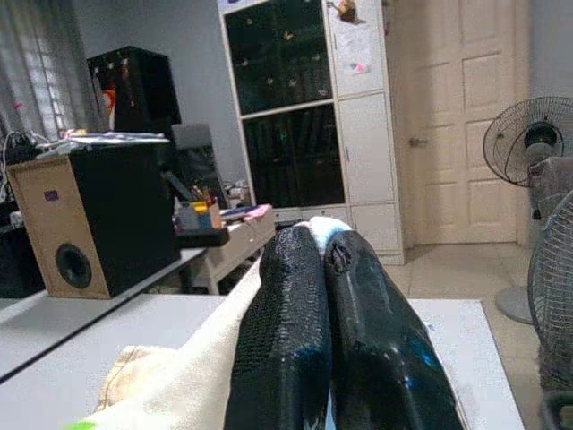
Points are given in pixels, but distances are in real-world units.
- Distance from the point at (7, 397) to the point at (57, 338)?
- ~16.6 centimeters.
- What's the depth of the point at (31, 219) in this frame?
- ~86.8 centimeters.
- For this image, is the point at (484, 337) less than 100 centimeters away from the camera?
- Yes.
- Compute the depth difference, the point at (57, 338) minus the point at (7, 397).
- ~16.0 centimeters.
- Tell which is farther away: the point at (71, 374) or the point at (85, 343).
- The point at (85, 343).
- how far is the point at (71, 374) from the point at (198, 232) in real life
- ~62.5 centimeters.
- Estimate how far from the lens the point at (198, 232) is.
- ~115.4 centimeters.
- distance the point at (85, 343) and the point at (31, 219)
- ~39.6 centimeters.
